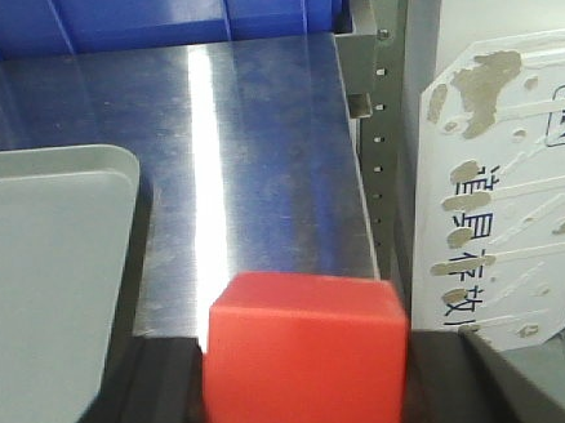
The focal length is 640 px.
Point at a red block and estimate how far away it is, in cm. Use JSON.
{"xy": [303, 382], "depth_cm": 10.1}
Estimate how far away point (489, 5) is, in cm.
73.5
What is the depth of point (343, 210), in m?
0.377
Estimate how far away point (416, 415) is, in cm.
9.7
